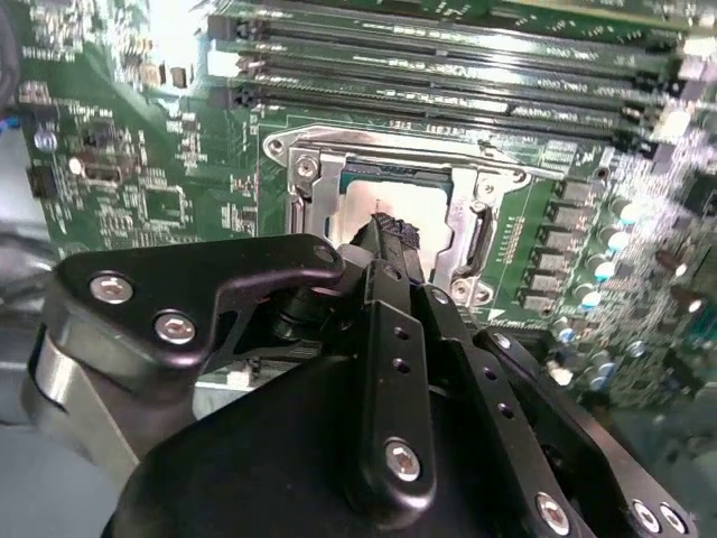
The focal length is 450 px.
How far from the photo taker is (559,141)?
165 mm

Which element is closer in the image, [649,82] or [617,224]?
[649,82]

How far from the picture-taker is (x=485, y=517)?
0.068m

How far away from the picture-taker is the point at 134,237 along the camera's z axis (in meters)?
0.188

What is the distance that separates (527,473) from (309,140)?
13.1cm

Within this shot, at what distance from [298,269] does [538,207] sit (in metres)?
0.118

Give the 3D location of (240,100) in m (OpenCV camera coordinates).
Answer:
(-0.039, -0.055, 0.147)

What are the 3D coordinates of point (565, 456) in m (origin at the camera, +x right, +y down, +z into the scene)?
(0.045, 0.041, 0.096)

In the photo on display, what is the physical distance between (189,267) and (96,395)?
0.027 meters

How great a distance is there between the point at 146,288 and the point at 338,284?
52 mm

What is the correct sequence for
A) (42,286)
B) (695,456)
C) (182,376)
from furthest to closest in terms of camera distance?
(42,286), (695,456), (182,376)

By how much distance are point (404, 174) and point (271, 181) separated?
0.171 ft

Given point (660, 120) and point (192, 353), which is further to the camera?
point (660, 120)

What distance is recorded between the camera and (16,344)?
0.227 metres

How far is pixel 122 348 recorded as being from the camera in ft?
0.206

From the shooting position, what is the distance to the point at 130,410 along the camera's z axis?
65mm

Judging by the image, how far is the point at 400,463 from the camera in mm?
62

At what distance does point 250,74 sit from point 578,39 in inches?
4.29

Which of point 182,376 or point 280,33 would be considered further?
point 280,33

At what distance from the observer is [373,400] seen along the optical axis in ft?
0.231

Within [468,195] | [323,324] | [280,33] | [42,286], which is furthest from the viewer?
[42,286]

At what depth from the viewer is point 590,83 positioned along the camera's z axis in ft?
0.500

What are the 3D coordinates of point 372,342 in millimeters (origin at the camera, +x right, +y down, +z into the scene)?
(3, 15, 86)
